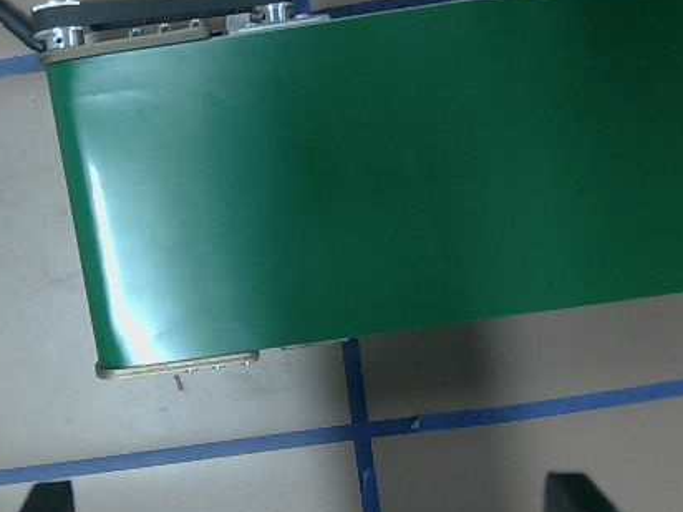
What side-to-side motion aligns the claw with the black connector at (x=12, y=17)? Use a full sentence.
The off-center distance of the black connector at (x=12, y=17) from the gripper centerline is 14.0 cm to the left.
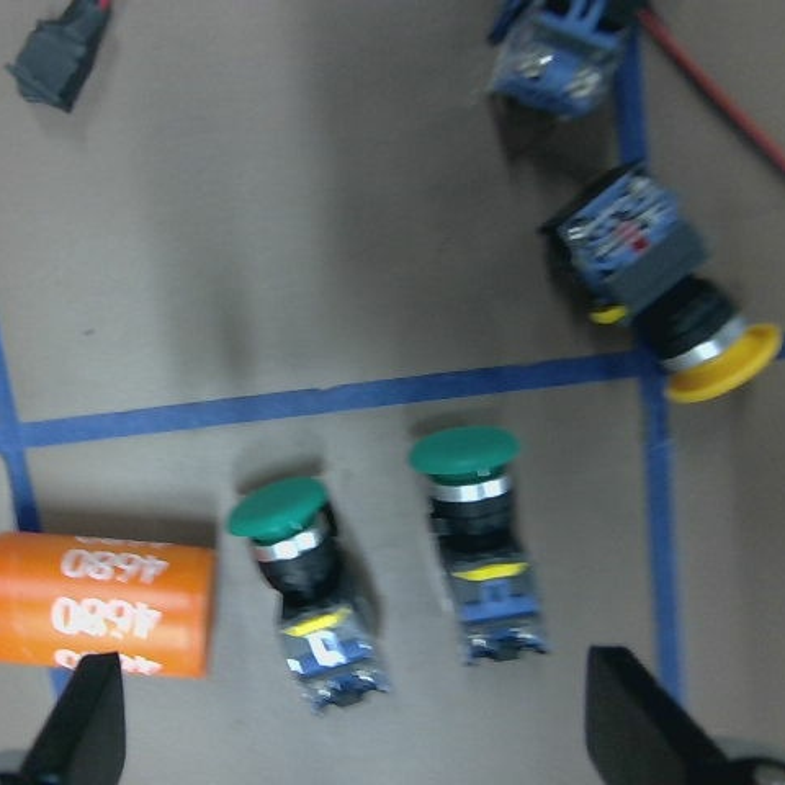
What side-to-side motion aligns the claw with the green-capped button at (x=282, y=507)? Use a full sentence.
The off-center distance of the green-capped button at (x=282, y=507) from the gripper centerline is 1.6 cm to the left.
